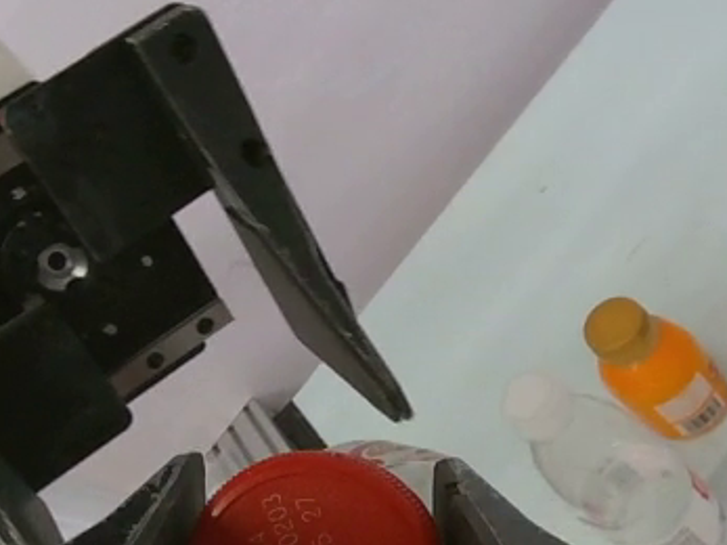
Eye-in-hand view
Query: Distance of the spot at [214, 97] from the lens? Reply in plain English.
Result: The estimated depth of the spot at [214, 97] from the camera is 0.230 metres.
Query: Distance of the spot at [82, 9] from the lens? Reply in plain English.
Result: The estimated depth of the spot at [82, 9] from the camera is 0.718 metres.
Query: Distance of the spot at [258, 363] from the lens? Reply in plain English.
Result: The estimated depth of the spot at [258, 363] from the camera is 0.920 metres.
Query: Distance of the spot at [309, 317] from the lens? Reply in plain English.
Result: The estimated depth of the spot at [309, 317] from the camera is 0.229 metres.
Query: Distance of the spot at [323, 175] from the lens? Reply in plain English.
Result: The estimated depth of the spot at [323, 175] from the camera is 0.874 metres.
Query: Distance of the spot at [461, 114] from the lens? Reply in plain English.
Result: The estimated depth of the spot at [461, 114] from the camera is 0.916 metres.
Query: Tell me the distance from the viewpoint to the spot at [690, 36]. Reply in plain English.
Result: The distance between the lens and the spot at [690, 36] is 0.780 metres.
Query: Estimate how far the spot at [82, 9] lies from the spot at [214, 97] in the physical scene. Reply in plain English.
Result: The straight-line distance between the spot at [214, 97] and the spot at [82, 9] is 0.556 metres.
